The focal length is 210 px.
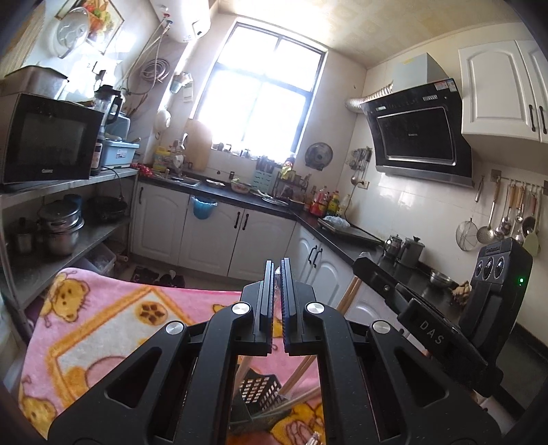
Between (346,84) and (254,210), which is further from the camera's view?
(346,84)

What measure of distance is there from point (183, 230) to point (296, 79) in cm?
196.2

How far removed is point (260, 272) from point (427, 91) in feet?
5.781

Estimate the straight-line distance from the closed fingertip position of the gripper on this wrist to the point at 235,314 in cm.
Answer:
6.0

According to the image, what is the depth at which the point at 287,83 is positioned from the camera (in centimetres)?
198.5

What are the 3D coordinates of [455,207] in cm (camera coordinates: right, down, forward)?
(105.1, -6.1, 88.7)

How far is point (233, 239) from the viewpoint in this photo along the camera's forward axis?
5.157 feet

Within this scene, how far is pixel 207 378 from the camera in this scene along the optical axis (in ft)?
0.144

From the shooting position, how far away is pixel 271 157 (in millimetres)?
2077

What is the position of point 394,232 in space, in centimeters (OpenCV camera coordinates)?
(86.9, 10.2, 134.5)

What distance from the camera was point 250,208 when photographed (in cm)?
154.3

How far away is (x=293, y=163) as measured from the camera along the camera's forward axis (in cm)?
208.9

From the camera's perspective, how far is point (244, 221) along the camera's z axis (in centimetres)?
155.4

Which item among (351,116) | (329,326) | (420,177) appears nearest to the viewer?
(329,326)

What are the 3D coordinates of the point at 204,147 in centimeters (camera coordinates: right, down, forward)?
(-65.5, -67.3, 184.9)

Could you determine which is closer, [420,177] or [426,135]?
[426,135]

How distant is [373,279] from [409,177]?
58.78 inches

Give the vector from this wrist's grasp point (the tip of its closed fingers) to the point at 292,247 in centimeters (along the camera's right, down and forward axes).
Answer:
(14.5, 18.7, 148.5)

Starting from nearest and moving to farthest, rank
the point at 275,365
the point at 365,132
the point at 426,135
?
the point at 275,365
the point at 426,135
the point at 365,132

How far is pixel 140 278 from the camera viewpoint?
1310mm

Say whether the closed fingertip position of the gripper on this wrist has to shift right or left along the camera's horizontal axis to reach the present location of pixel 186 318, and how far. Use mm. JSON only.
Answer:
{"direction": "left", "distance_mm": 233}

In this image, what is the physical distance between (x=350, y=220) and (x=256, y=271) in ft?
3.156

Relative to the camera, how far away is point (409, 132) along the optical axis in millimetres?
1091

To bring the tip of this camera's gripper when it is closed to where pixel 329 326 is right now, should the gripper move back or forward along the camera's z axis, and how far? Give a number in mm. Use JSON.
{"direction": "back", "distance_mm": 64}

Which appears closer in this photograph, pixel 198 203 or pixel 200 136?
pixel 198 203

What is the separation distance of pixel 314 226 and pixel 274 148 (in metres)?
1.085

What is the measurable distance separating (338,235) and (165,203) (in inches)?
47.68
